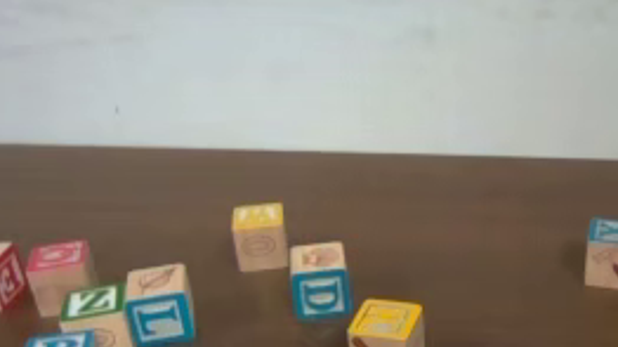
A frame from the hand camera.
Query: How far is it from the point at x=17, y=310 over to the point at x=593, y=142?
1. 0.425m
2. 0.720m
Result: 1
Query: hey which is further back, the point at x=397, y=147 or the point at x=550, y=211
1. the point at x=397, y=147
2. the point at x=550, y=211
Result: 1
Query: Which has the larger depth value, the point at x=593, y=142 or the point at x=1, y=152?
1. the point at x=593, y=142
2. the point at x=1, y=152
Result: 2
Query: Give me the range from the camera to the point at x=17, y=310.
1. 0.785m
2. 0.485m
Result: 2
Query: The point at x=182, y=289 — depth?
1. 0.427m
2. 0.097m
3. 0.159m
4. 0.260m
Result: 1
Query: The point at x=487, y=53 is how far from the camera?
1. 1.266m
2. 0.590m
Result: 2
